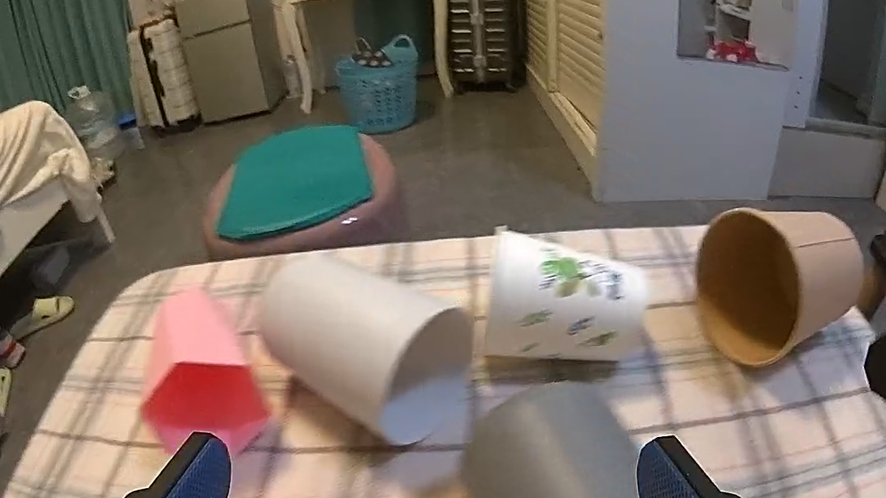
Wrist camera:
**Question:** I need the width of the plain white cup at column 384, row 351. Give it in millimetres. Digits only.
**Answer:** 65

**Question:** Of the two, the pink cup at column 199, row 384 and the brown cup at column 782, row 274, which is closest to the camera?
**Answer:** pink cup

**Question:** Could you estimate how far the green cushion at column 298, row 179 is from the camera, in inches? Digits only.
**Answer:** 24.0

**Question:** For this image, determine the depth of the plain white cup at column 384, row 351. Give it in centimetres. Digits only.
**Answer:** 20.9

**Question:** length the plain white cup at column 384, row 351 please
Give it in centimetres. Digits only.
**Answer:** 11.8

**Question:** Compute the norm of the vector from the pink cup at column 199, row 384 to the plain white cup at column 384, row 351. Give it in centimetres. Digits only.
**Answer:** 9.5

